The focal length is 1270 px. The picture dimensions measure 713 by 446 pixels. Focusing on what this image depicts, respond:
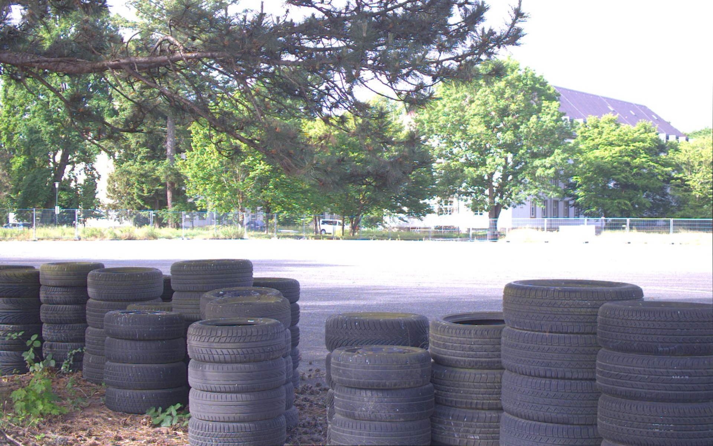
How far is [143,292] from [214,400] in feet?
10.3

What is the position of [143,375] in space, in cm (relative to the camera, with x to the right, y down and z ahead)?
(-154, 114, 930)

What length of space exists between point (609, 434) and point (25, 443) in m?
3.99

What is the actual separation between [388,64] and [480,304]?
1208 centimetres

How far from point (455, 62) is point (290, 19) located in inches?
68.4

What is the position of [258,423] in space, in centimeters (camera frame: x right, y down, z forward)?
(-59, 126, 787)

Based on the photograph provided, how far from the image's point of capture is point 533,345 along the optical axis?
6533 millimetres

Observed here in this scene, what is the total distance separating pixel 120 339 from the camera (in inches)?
428

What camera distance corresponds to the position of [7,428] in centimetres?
845

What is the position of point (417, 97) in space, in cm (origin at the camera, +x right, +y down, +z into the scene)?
(48, -91, 966)

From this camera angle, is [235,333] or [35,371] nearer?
[235,333]

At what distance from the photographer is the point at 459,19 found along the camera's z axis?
11.4m

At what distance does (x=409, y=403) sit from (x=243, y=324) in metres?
1.86

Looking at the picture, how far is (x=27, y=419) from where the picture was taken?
873 centimetres

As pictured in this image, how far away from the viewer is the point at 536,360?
6.51 m

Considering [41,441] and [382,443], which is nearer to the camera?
[382,443]

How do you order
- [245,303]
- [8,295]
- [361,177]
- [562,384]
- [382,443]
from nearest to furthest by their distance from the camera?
[562,384] < [382,443] < [245,303] < [361,177] < [8,295]

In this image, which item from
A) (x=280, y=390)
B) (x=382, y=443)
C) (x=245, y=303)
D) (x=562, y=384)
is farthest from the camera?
(x=245, y=303)

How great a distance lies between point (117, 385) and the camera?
9437 millimetres

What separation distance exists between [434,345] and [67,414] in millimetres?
3045

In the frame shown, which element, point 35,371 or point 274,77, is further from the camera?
point 35,371

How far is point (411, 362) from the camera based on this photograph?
22.8 feet

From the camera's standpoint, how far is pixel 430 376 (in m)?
7.07
